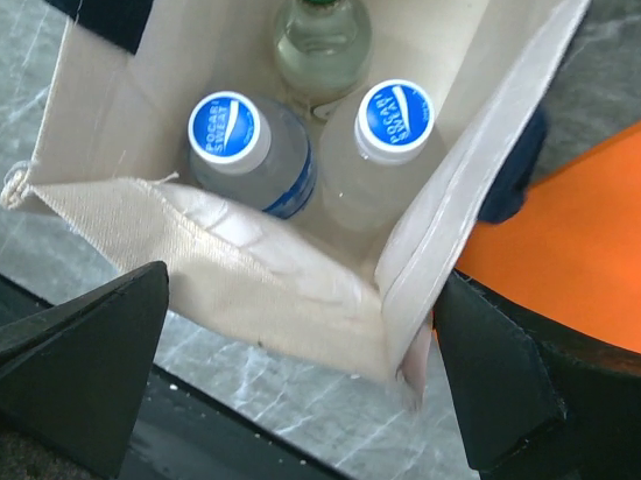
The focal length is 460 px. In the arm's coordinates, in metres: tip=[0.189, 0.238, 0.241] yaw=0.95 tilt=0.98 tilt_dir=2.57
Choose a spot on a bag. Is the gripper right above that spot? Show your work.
Bag: pixel (476, 19)
Spot straight below the gripper: (299, 273)
Error right in the image: about 0.125 m
Error up in the image: about 0.211 m
Image right, in the arm's axes = (cos(yaw), sin(yaw)) = (cos(0.95), sin(0.95)) = (0.582, 0.813)
Image up, in the arm's axes = (-sin(yaw), cos(yaw)) = (-0.813, 0.582)
Move = error right * image right + error up * image up = 0.125 * (0.582, 0.813) + 0.211 * (-0.813, 0.582) = (-0.099, 0.224) m
Goal = tip + move = (0.189, 0.238) + (-0.099, 0.224) = (0.090, 0.462) m
Length of the move = sqrt((-0.099)^2 + 0.224^2) = 0.245 m
Lined up (within 0.02 m)? 0.245 >= 0.02, so no
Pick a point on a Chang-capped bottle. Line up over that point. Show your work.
Chang-capped bottle: pixel (323, 25)
Spot straight below the gripper: (299, 273)
Error right in the image: about 0.003 m
Error up in the image: about 0.130 m
Image right, in the arm's axes = (cos(yaw), sin(yaw)) = (cos(0.95), sin(0.95)) = (0.582, 0.813)
Image up, in the arm's axes = (-sin(yaw), cos(yaw)) = (-0.813, 0.582)
Move = error right * image right + error up * image up = 0.003 * (0.582, 0.813) + 0.130 * (-0.813, 0.582) = (-0.104, 0.078) m
Goal = tip + move = (0.189, 0.238) + (-0.104, 0.078) = (0.085, 0.316) m
Length of the move = sqrt((-0.104)^2 + 0.078^2) = 0.130 m
Lined up to begin with (within 0.02 m)? 0.130 >= 0.02, so no
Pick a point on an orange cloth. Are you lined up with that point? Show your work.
Orange cloth: pixel (585, 258)
Spot straight below the gripper: (299, 273)
Error right in the image: about 0.190 m
Error up in the image: about 0.009 m
Image right, in the arm's axes = (cos(yaw), sin(yaw)) = (cos(0.95), sin(0.95)) = (0.582, 0.813)
Image up, in the arm's axes = (-sin(yaw), cos(yaw)) = (-0.813, 0.582)
Move = error right * image right + error up * image up = 0.190 * (0.582, 0.813) + 0.009 * (-0.813, 0.582) = (0.103, 0.160) m
Goal = tip + move = (0.189, 0.238) + (0.103, 0.160) = (0.292, 0.398) m
Length of the move = sqrt(0.103^2 + 0.160^2) = 0.190 m
Lined up (within 0.02 m)? 0.190 >= 0.02, so no
